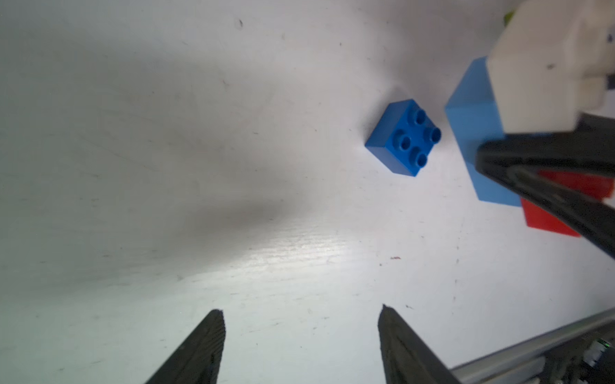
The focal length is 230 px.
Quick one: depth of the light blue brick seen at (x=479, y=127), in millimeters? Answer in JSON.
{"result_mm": 103}
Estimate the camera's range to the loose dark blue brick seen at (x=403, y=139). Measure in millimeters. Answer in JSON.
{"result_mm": 133}
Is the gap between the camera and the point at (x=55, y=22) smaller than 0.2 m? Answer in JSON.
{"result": true}
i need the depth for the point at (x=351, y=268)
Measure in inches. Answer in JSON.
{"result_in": 6.4}
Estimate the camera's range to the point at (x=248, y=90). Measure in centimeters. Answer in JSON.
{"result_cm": 11.6}
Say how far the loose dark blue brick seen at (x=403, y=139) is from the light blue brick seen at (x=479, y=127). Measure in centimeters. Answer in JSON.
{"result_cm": 3.7}
